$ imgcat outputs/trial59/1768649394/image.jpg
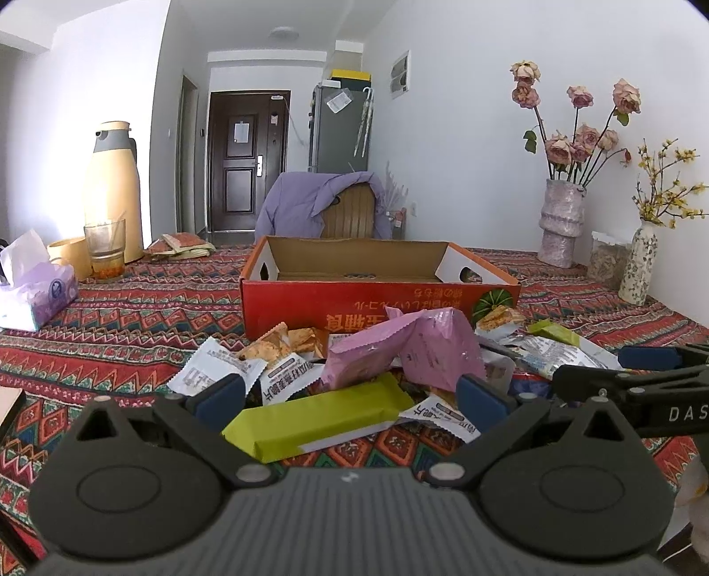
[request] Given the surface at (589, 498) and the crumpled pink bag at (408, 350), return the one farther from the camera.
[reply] The crumpled pink bag at (408, 350).
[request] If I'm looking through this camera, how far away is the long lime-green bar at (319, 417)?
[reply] 22.1 centimetres.
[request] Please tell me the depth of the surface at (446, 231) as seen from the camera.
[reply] 171.5 centimetres.
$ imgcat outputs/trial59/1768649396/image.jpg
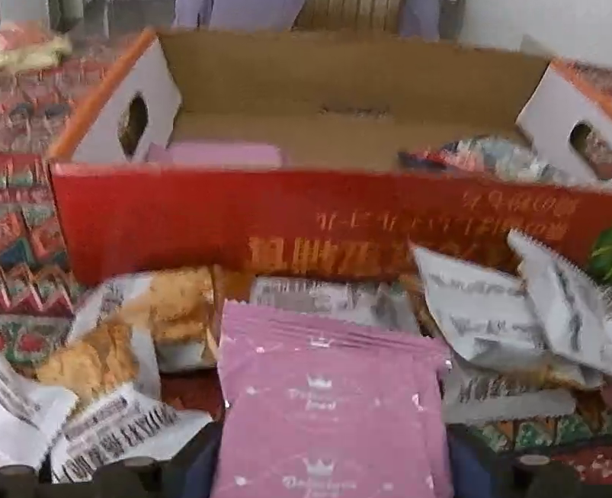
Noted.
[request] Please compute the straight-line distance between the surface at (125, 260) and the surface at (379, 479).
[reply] 17.8 centimetres.
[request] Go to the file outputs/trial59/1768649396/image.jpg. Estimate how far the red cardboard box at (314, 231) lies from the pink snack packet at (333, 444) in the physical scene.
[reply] 13.6 centimetres.
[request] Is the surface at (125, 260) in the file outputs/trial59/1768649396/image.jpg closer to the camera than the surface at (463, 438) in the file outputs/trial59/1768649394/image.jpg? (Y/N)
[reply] N.
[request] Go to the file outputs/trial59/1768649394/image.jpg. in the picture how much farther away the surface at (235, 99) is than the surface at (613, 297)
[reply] 340.8 centimetres.
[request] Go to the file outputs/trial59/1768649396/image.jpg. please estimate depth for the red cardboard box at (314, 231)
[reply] 25.2 centimetres.
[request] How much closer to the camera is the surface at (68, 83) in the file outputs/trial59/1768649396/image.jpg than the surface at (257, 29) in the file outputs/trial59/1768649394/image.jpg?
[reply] 235.5 centimetres.
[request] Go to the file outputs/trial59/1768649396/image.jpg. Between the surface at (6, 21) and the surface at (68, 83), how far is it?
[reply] 248.9 centimetres.
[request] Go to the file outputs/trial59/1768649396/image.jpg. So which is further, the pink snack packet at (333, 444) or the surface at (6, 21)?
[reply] The surface at (6, 21).
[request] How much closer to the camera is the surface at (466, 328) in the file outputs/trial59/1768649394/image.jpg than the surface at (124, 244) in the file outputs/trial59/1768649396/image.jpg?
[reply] 3.4 centimetres.
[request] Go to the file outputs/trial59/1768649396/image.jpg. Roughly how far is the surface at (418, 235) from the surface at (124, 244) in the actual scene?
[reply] 13.4 centimetres.
